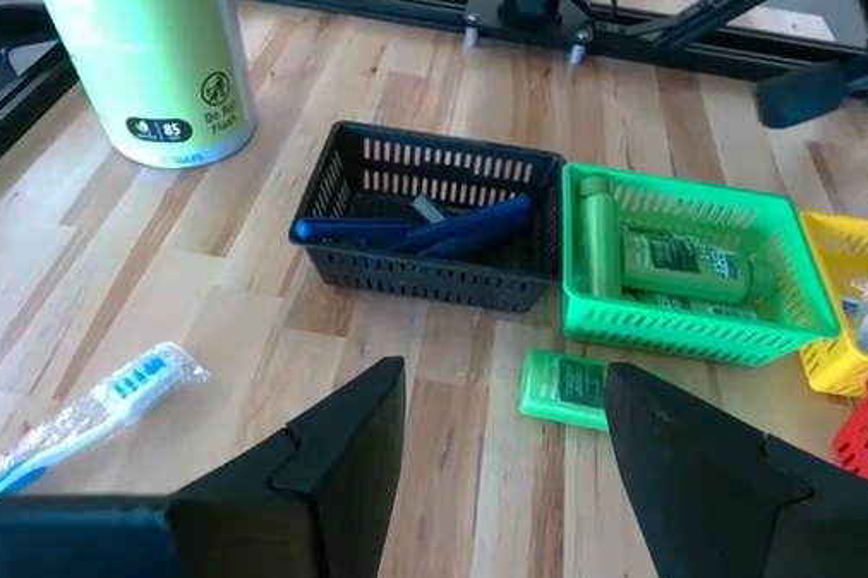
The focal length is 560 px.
Is the gripper's aim off the black basket @ (383, 165) by no more than 39 mm? Format: JSON
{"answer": false}
The small green bottle @ (563, 388) sits on which side of the fingers, left or right? Format: JSON
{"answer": "right"}
Would a 600 mm advance of the TCP along its approach vector fall short of the green basket @ (747, 218)? Format: JSON
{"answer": false}
Need to know: does aligning with the green basket @ (747, 218) require a leftward move of the jaws? Format: JSON
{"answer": false}
How far ahead along the tool axis is the small green bottle @ (563, 388) from the TCP? Measure in mm. No need to be exact. Format: JSON
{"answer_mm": 172}
If the gripper moves 700 mm in the direction it points, is it still short of the black basket @ (383, 165), or not? Format: JSON
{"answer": false}
